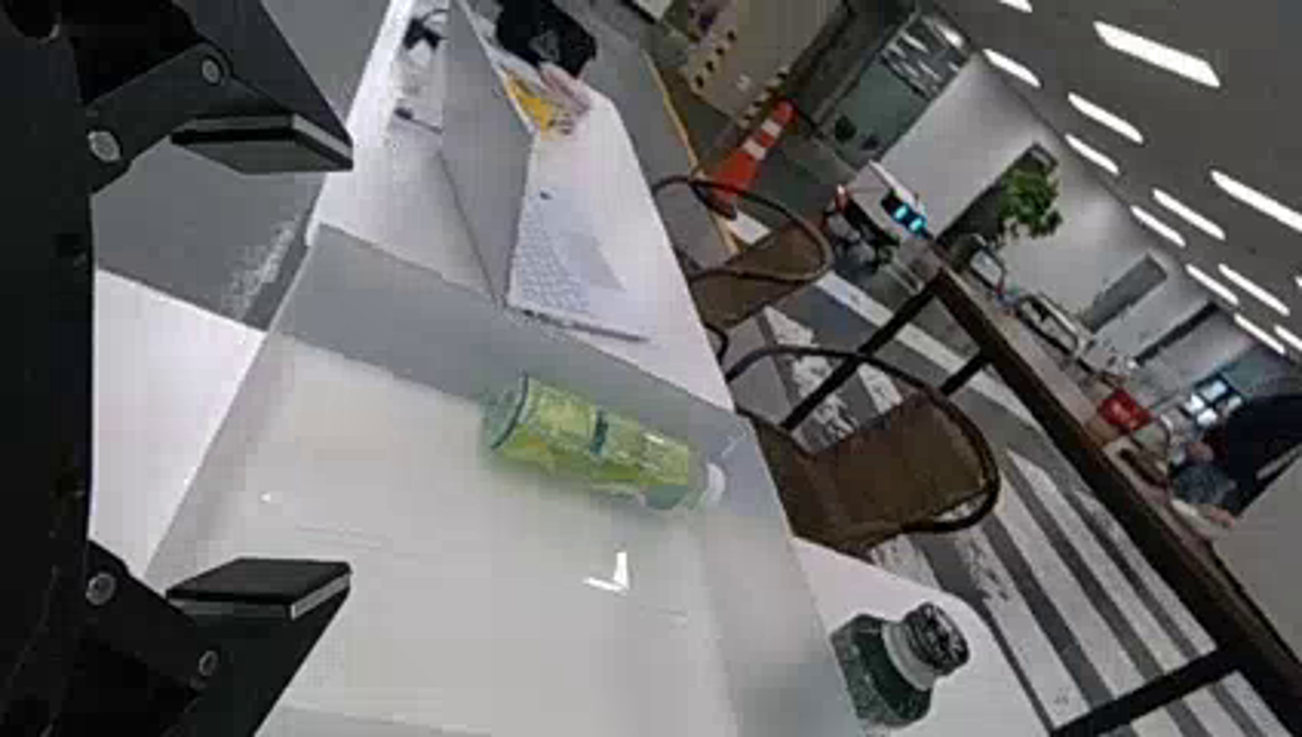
Determine the length of the bottle at (548,431). Tell me briefly.
Answer: Around 18.3 cm long.
How wide is the bottle at (548,431) from the gripper's point of view? Tell me briefly.
Answer: About 5.5 cm across.
Camera distance of the bottle at (548,431)? Tell me briefly.
Answer: 42.0 cm or so.
